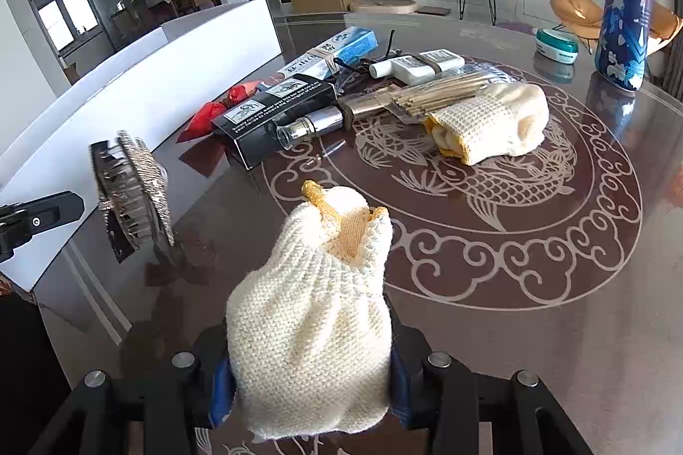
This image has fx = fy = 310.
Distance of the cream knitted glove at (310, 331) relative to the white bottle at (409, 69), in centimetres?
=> 28.7 cm.
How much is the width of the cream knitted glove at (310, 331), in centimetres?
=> 5.0 cm.
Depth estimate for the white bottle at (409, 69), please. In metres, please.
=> 0.274 m.
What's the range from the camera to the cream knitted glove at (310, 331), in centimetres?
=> 8.3 cm.
